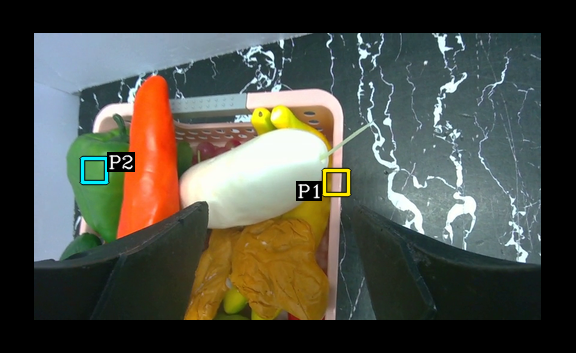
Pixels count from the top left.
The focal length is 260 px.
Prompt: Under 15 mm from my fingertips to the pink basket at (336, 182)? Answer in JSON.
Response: {"value": false}

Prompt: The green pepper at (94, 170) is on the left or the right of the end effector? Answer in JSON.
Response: {"value": "left"}

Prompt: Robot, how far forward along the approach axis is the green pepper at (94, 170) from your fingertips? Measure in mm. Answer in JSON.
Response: {"value_mm": 30}

